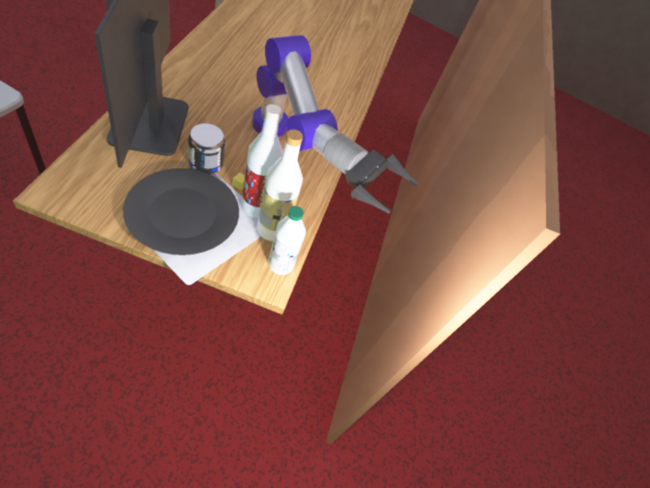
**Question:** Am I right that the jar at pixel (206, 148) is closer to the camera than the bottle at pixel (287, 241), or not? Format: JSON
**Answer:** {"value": false}

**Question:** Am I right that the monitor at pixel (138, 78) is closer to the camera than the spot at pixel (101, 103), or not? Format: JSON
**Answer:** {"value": true}

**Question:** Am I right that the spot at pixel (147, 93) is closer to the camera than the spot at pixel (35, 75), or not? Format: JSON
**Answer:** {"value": true}

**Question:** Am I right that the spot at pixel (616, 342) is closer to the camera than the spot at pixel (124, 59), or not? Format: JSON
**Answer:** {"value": false}

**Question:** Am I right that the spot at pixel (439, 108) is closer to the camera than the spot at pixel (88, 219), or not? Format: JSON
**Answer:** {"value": false}

